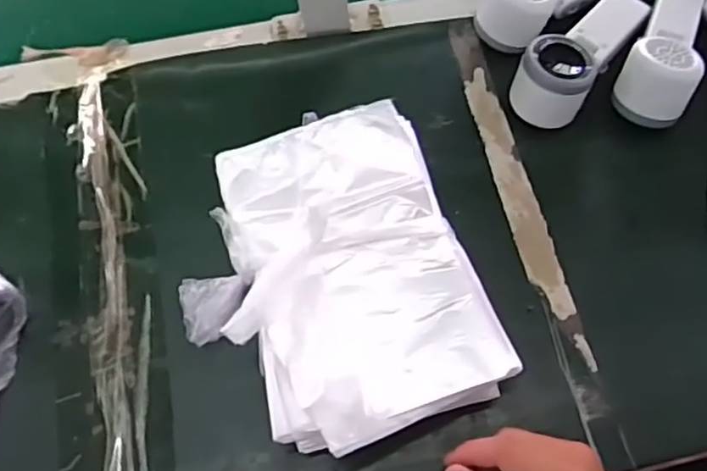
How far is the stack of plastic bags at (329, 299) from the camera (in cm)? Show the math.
Edges: (254, 141), (392, 434)
Actual size ≈ 22.0 cm
Size in the image = sqrt((392 - 254)^2 + (434 - 141)^2) = 324 px
Focal length ≈ 670 px
Depth = focal length * actual size / size in the image = 670 * 22.0 / 324 = 45.5 cm
